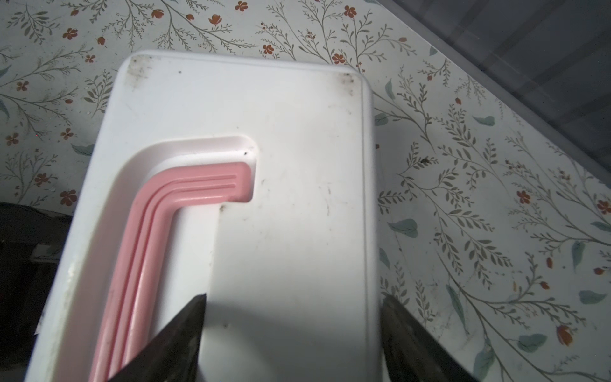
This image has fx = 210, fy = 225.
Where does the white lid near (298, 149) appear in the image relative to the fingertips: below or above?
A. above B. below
A.
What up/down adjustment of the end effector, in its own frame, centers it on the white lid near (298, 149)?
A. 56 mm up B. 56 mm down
A.
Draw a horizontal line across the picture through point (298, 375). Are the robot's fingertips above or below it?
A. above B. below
A.
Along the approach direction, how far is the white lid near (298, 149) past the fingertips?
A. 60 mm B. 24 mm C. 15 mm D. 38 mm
D.
